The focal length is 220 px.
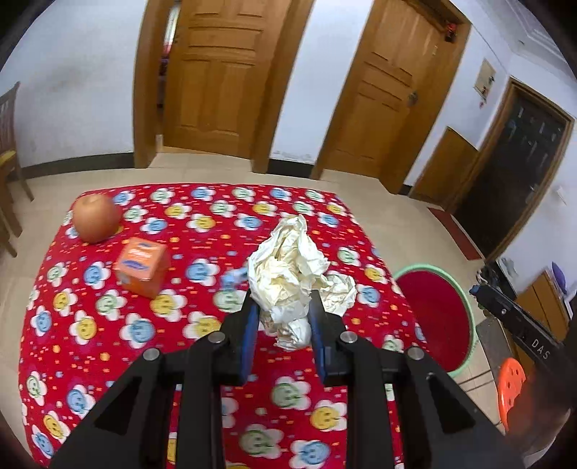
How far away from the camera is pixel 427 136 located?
1.51 meters

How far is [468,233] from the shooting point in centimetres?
197.5

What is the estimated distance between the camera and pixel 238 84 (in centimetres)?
124.0

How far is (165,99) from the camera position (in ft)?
4.15

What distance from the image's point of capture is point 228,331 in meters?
0.08

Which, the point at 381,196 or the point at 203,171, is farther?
the point at 381,196

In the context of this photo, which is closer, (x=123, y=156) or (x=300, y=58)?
(x=300, y=58)

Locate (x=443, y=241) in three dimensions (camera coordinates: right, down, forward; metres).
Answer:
(1.431, 0.025, 1.642)

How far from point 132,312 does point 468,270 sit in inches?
86.21

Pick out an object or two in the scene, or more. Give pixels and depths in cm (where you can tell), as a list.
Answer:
- apple (96, 218): 20.9 cm
- orange box (142, 267): 18.6 cm
- orange stool (510, 386)
- red flowered tablecloth (216, 224): 31.4 cm

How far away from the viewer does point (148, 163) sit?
1311mm

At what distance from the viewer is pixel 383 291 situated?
299 mm

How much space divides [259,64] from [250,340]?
63.32 inches

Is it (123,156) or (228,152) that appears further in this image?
(228,152)

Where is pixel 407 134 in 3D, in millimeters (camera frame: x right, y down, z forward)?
(1130, -964, 1670)

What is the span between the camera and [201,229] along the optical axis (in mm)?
299

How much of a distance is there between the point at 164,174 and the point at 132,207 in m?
1.21

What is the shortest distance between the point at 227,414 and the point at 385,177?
2280 mm
